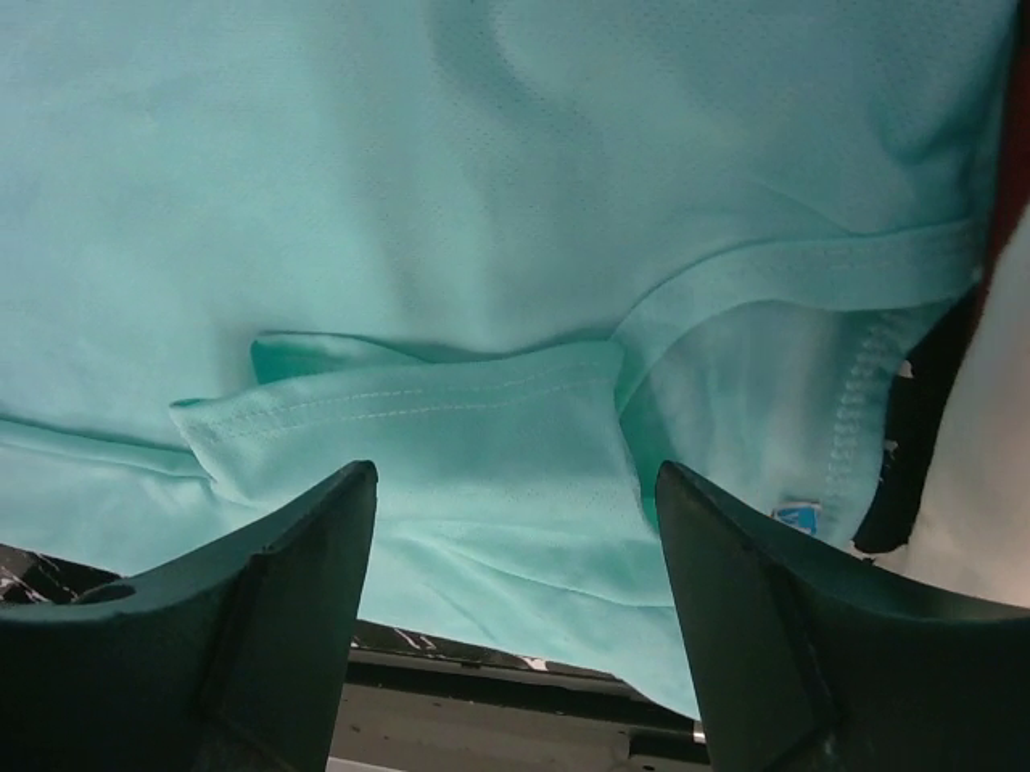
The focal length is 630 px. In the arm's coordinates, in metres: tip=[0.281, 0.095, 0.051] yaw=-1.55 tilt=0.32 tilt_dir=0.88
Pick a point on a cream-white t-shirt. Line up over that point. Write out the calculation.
Cream-white t-shirt: at (985, 452)
Spot straight below the gripper: (538, 407)
Gap right in the picture ≈ 0.092 m
Gap up in the picture ≈ 0.026 m, ignoring height (the point only appears below the landing spot because of the viewpoint)
Picture right, in the arm's axes = (cos(yaw), sin(yaw)) = (cos(-1.55), sin(-1.55)) = (0.021, -1.000)
Picture up, in the arm's axes = (-sin(yaw), cos(yaw)) = (1.000, 0.021)
Move = gap right × picture right + gap up × picture up = 0.092 × (0.021, -1.000) + 0.026 × (1.000, 0.021) = (0.028, -0.091) m
New position = tip + move = (0.281, 0.095) + (0.028, -0.091) = (0.309, 0.004) m
Distance to move = √(0.028² + (-0.091)²) = 0.095 m
Lined up to begin with (within 0.02 m)? 0.095 ≥ 0.02, so no
